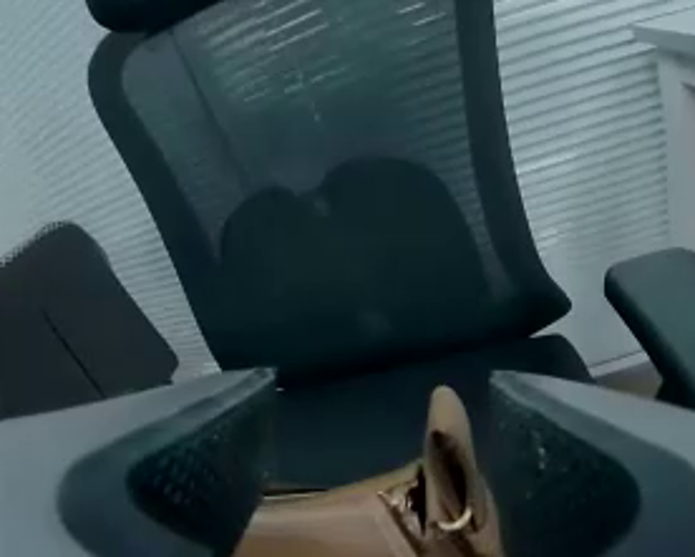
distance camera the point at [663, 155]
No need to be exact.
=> 47 cm
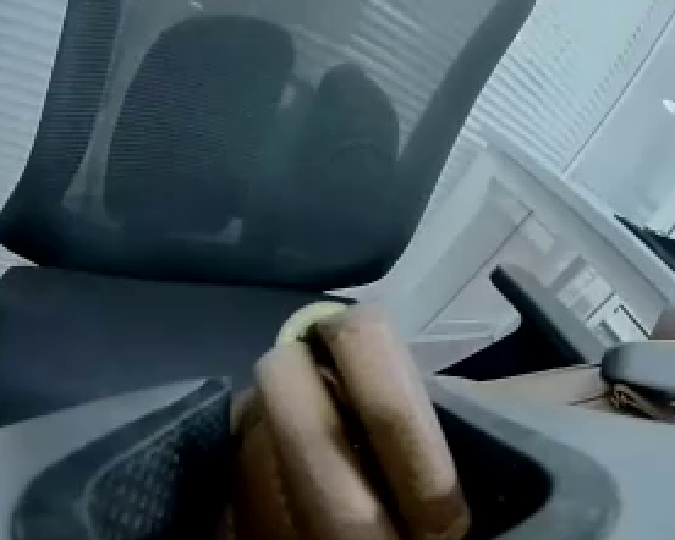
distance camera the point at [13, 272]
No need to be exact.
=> 32 cm
